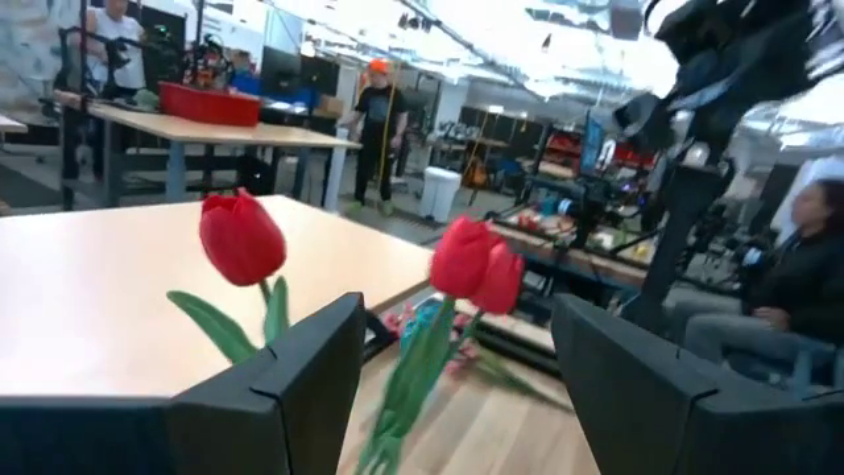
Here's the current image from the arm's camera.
Lateral offset, tool tip to the leaf at <218, 325> in centimetres?
Answer:
10.7 centimeters to the left
Along the approach vector, what's the offset from the TCP to the leaf at <218, 325> in centimetres?
Answer:
approx. 7.7 centimeters
